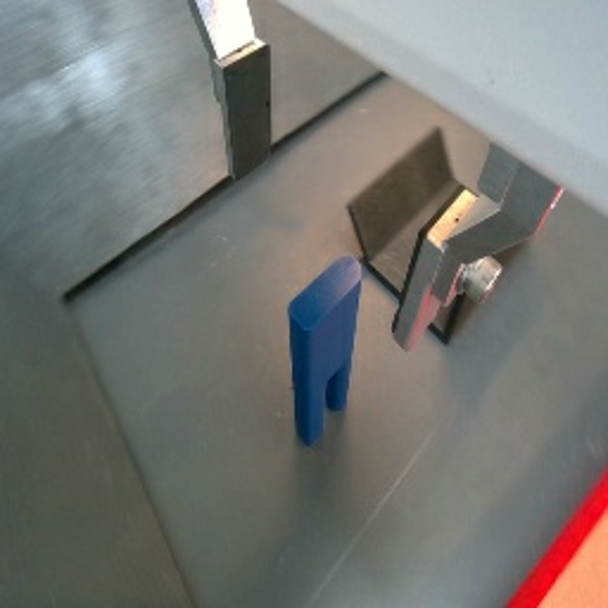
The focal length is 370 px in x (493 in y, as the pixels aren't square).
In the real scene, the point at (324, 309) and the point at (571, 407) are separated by 0.20 metres, point to point.
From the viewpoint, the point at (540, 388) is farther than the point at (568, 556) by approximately 0.09 metres.
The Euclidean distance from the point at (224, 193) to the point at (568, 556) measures 0.32 metres.
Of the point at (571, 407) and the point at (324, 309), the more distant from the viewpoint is the point at (571, 407).
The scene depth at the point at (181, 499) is 0.23 metres.
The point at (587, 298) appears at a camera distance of 0.29 metres.
